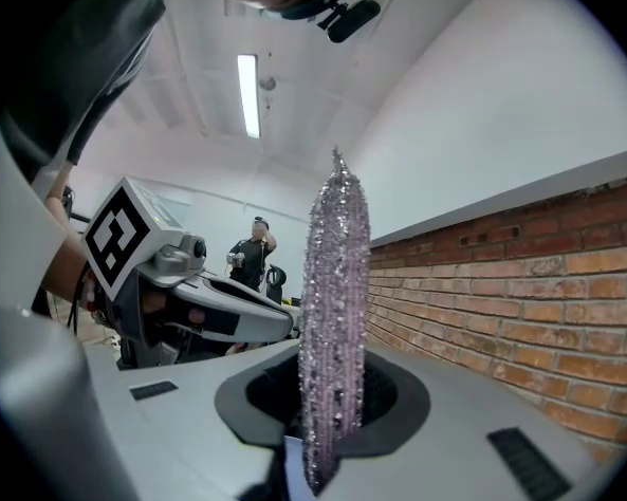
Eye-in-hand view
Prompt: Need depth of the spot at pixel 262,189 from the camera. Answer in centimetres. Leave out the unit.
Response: 278.4

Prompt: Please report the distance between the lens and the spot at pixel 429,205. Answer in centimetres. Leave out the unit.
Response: 55.8

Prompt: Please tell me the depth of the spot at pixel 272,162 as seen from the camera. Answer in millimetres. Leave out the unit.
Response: 2863

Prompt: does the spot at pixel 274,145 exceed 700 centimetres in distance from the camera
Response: No

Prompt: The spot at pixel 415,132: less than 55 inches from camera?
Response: Yes

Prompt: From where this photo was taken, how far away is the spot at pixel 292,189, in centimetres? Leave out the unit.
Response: 288.2

